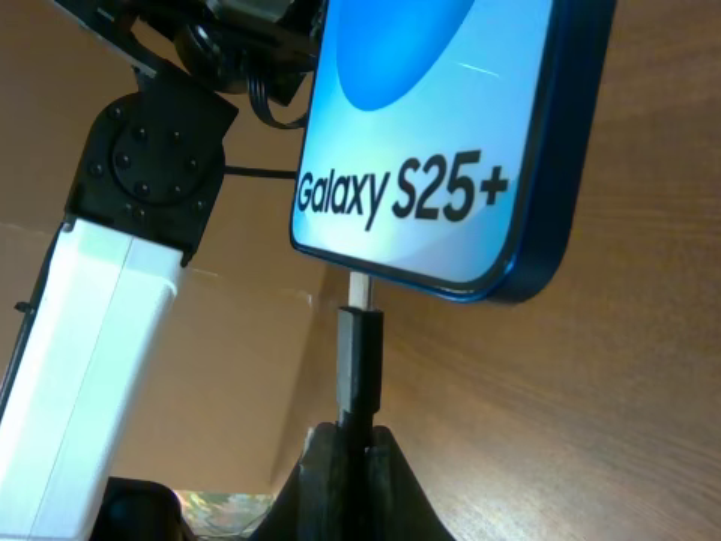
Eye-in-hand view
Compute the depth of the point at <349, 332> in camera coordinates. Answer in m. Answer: about 0.090m
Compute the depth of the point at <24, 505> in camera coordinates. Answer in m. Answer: about 0.245m
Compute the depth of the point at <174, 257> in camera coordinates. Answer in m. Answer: about 0.237m
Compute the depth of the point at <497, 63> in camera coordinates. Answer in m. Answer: about 0.069m
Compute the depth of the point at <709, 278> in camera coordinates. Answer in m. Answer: about 0.316m
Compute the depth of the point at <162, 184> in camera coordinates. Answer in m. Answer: about 0.223m
